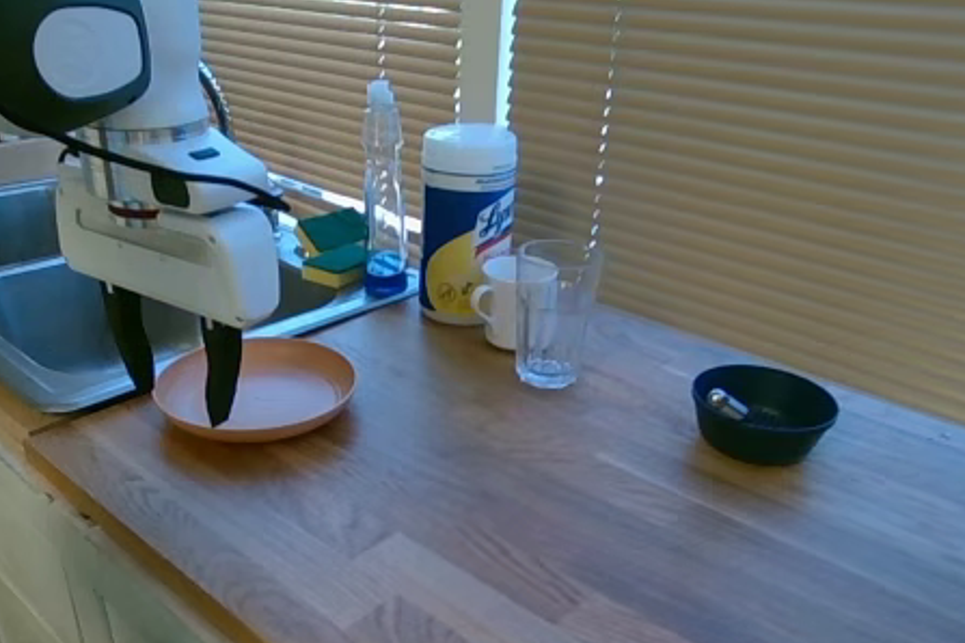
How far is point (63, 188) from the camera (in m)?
0.623
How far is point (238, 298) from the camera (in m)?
0.561
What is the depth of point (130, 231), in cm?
60.4
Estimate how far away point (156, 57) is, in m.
0.501
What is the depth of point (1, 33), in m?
0.424
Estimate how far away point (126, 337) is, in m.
0.672
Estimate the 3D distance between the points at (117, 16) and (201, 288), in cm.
17.4
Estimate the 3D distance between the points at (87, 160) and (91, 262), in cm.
10.5
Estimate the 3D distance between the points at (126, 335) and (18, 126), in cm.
22.6
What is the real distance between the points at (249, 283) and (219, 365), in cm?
8.6
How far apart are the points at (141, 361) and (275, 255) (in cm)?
17.9
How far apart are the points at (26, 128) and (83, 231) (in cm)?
17.3
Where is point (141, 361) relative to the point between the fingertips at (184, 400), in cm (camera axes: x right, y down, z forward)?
-3.5, -3.1, 0.2
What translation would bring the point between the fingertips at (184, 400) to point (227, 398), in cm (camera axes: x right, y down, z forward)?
4.2, 0.0, -3.4
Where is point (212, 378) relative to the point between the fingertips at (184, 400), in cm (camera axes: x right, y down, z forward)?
3.4, -1.3, -5.3
